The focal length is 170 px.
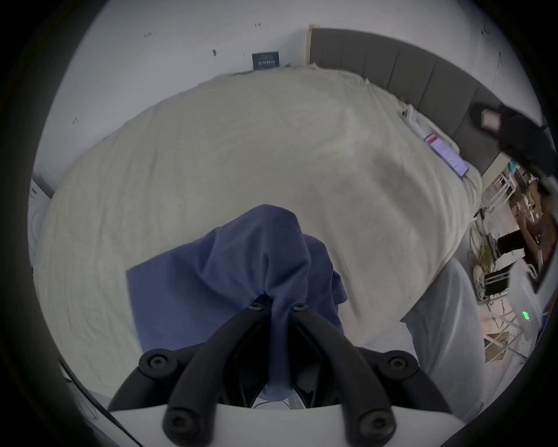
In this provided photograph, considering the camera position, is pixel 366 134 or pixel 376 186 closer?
pixel 376 186

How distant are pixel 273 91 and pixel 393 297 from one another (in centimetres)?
58.6

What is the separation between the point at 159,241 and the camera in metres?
0.192

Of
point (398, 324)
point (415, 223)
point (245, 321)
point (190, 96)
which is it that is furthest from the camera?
point (190, 96)

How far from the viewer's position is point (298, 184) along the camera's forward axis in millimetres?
235

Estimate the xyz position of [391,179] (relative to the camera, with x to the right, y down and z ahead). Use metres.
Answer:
(0.200, -0.079, 0.244)

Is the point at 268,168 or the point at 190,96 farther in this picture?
the point at 190,96

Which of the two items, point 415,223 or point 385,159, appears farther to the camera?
point 385,159

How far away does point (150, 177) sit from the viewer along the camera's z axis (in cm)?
24.9

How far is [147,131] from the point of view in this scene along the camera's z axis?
356 mm

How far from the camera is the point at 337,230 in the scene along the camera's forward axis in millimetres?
201

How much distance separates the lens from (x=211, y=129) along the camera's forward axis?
1.019 feet

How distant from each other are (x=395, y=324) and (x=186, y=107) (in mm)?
740

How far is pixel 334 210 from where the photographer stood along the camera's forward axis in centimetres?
21.5

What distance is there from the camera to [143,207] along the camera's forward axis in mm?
218

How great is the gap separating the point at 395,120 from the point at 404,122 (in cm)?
4.3

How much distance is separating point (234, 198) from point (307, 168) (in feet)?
0.399

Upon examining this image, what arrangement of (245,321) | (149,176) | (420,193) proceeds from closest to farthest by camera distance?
(245,321) < (420,193) < (149,176)

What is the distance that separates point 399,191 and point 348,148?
0.124 m

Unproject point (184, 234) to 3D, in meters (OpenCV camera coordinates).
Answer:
(-0.127, 0.014, 0.199)

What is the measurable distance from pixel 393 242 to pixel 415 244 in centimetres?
4.6

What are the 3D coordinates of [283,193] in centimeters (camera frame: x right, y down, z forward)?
(0.5, -4.3, 22.8)

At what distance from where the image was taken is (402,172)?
25.4 cm
